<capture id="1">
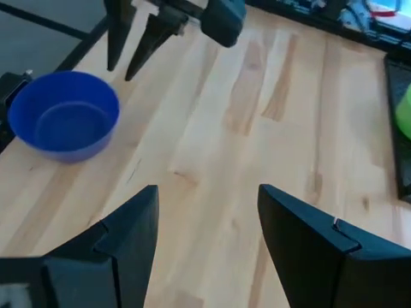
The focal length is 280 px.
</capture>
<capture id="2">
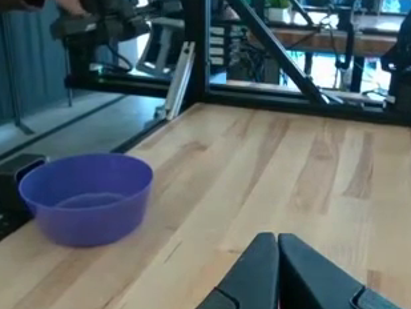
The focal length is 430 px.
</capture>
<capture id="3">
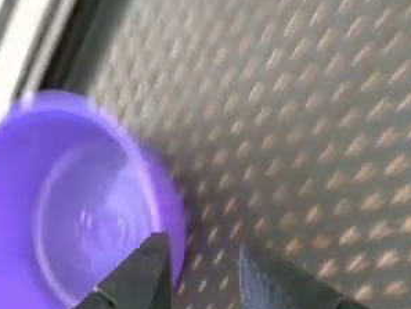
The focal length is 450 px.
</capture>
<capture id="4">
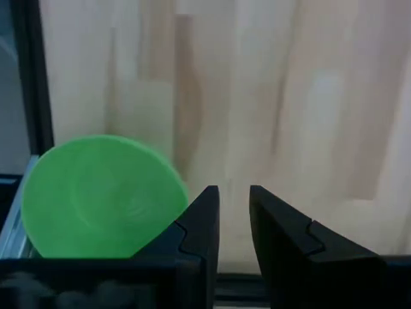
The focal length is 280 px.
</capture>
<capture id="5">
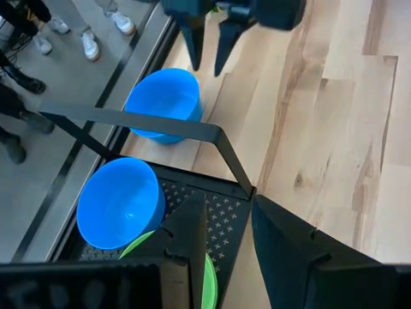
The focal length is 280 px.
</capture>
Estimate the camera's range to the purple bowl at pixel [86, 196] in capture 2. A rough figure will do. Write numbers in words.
forty-six centimetres
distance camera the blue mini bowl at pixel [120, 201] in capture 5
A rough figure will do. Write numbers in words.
forty centimetres
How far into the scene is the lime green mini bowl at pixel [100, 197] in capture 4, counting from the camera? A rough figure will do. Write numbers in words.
twenty-three centimetres
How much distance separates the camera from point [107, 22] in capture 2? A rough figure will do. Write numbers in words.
fifty-six centimetres
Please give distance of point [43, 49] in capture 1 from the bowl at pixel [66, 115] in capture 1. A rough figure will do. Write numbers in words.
one hundred forty centimetres
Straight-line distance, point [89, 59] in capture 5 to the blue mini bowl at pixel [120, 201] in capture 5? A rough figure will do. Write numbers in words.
two hundred centimetres
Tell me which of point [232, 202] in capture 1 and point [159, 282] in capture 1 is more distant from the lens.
point [232, 202] in capture 1
